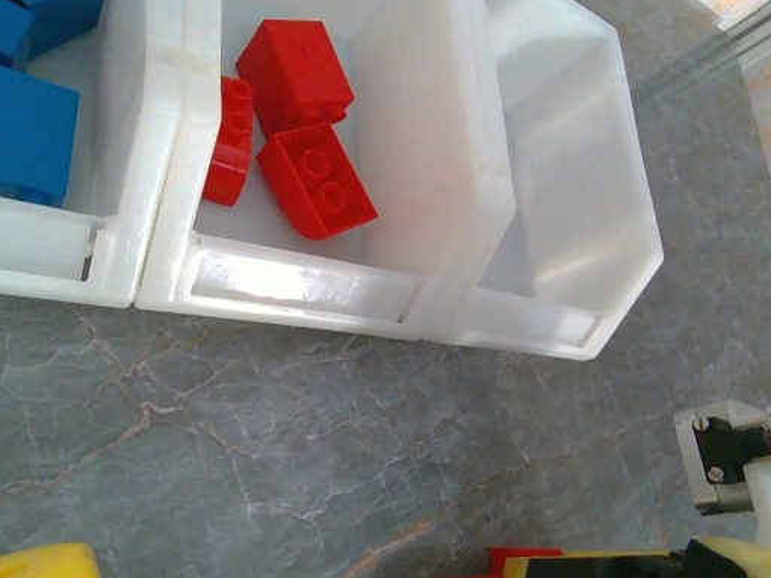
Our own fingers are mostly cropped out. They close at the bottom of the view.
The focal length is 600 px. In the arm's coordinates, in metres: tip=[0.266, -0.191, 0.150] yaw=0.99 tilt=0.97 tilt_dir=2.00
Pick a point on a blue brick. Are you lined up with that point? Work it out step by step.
Blue brick: pixel (64, 9)
Going straight down, the gripper lands at: (140, 561)
Error right in the picture ≈ -0.054 m
Error up in the picture ≈ 0.185 m
Picture right, in the arm's axes = (cos(yaw), sin(yaw)) = (cos(0.99), sin(0.99)) = (0.549, 0.836)
Picture up, in the arm's axes = (-sin(yaw), cos(yaw)) = (-0.836, 0.549)
Move = error right · picture right + error up · picture up = -0.054 · (0.549, 0.836) + 0.185 · (-0.836, 0.549) = (-0.184, 0.056) m
Target = tip + move = (0.266, -0.191) + (-0.184, 0.056) = (0.082, -0.135) m
Distance to move = √((-0.184)² + 0.056²) = 0.192 m
Lined up (within 0.02 m)? 0.192 ≥ 0.02, so no
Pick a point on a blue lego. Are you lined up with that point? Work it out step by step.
Blue lego: pixel (14, 121)
Going straight down, the gripper lands at: (140, 561)
Error right in the picture ≈ -0.062 m
Error up in the picture ≈ 0.127 m
Picture right, in the arm's axes = (cos(yaw), sin(yaw)) = (cos(0.99), sin(0.99)) = (0.549, 0.836)
Picture up, in the arm's axes = (-sin(yaw), cos(yaw)) = (-0.836, 0.549)
Move = error right · picture right + error up · picture up = -0.062 · (0.549, 0.836) + 0.127 · (-0.836, 0.549) = (-0.140, 0.018) m
Target = tip + move = (0.266, -0.191) + (-0.140, 0.018) = (0.126, -0.173) m
Distance to move = √((-0.140)² + 0.018²) = 0.141 m
Lined up (within 0.02 m)? 0.141 ≥ 0.02, so no
